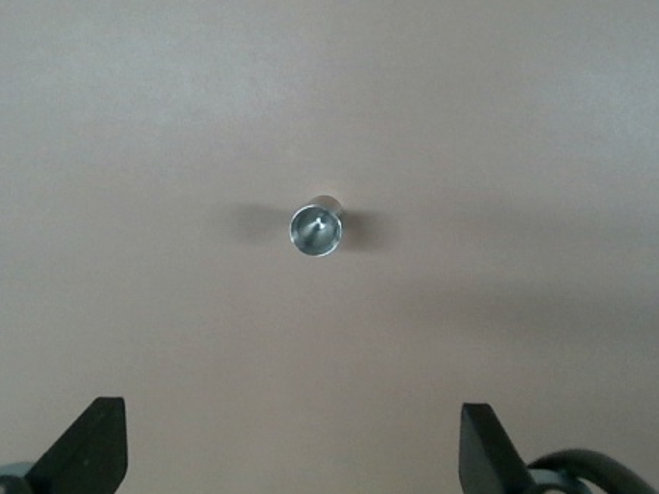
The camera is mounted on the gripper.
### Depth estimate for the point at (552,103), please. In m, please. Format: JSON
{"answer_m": 0.604}

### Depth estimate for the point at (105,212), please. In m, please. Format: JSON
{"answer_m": 0.650}

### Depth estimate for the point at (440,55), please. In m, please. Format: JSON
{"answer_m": 0.599}

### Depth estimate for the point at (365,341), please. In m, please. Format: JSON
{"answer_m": 0.666}

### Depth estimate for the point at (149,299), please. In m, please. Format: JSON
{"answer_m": 0.668}

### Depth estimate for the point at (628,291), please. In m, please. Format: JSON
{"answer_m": 0.640}

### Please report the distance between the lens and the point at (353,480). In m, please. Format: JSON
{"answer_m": 0.700}

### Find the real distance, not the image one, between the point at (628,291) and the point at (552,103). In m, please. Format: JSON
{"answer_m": 0.229}

